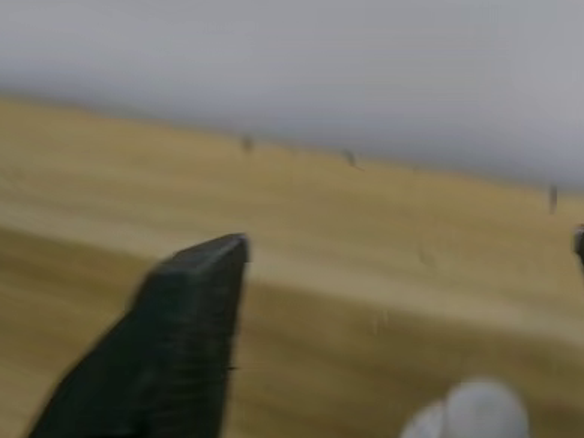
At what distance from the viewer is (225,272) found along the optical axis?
0.092m

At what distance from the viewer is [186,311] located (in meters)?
0.075

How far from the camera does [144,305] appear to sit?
0.252 feet

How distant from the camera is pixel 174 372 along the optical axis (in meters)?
0.069

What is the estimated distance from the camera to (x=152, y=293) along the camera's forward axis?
79 mm

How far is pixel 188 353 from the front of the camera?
7.3 cm
